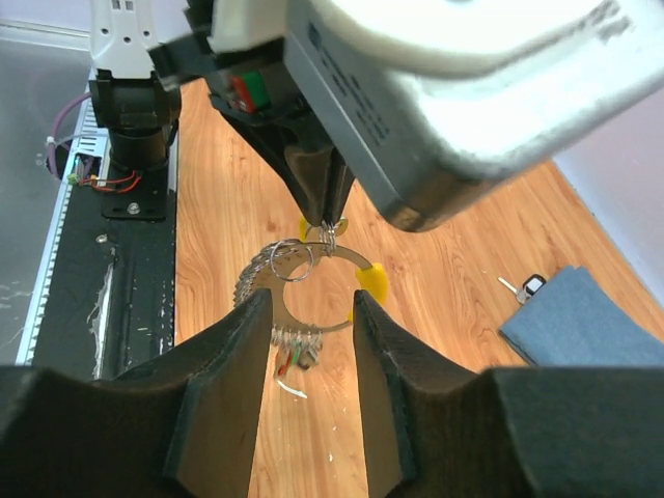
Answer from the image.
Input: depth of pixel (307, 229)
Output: ~0.220 m
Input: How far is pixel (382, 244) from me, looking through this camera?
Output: ~0.554 m
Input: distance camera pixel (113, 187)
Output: ~0.488 m
